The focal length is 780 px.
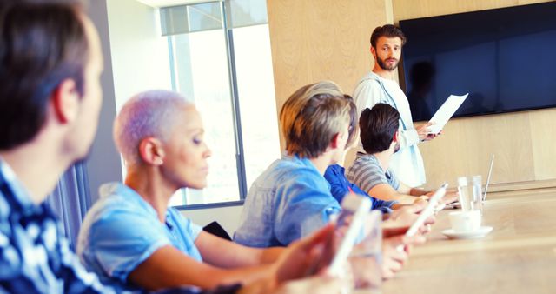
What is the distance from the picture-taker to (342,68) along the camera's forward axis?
18.4ft

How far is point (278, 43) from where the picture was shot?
5.68 metres

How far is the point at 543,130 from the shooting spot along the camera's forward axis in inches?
229

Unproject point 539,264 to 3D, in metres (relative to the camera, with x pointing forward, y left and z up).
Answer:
(1.66, -0.56, -0.25)

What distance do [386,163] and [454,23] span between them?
2445mm

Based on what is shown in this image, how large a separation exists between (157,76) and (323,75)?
330 centimetres

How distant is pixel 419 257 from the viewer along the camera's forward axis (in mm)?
1933

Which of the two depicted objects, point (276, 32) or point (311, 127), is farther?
point (276, 32)

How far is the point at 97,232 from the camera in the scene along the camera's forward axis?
1.46 m

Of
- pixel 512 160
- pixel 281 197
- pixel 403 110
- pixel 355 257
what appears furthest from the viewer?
pixel 512 160

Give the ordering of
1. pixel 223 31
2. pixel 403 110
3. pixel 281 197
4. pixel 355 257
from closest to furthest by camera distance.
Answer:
pixel 355 257, pixel 281 197, pixel 403 110, pixel 223 31

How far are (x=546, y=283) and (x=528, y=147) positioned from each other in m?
4.60

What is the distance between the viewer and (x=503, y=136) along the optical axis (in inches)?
232

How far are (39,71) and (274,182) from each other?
1295 mm

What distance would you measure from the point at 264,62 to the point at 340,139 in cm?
588

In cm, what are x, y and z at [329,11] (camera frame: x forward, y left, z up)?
(560, -37, 96)

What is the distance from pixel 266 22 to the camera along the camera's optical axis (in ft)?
26.8

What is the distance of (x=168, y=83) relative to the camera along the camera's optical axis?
8.59 meters

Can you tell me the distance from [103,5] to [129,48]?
3567 millimetres

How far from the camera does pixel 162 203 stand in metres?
1.69

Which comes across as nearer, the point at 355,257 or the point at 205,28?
the point at 355,257

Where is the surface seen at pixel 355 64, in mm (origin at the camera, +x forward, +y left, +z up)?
(5578, -553, 584)

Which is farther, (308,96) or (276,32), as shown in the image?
(276,32)
